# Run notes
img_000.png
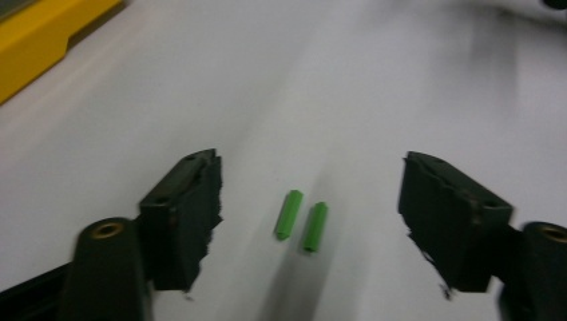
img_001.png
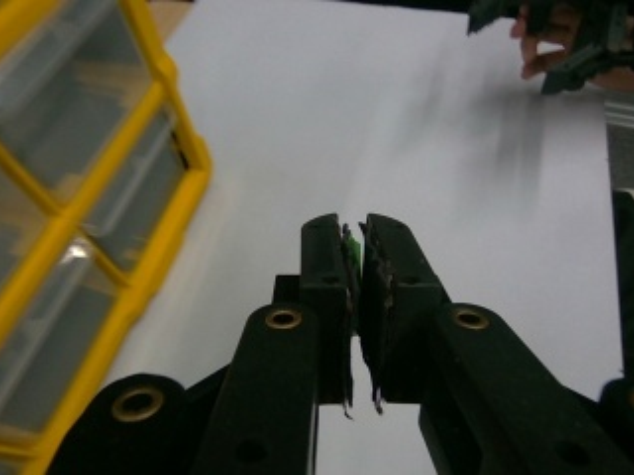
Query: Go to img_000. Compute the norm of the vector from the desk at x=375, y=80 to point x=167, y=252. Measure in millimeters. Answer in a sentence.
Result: A string stretched from the desk at x=375, y=80 to point x=167, y=252 would measure 184 mm.
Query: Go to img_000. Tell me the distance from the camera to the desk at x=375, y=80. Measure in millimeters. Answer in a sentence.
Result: The picture puts the desk at x=375, y=80 at a depth of 207 mm.
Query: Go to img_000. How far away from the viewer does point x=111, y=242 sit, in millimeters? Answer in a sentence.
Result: By my estimate, point x=111, y=242 is 62 mm from the camera.
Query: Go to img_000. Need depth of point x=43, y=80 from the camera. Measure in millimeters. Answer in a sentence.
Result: The distance from the camera to point x=43, y=80 comes out to 164 mm.
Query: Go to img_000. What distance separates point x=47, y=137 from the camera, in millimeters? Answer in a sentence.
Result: Relative to the camera, point x=47, y=137 sits at a depth of 147 mm.
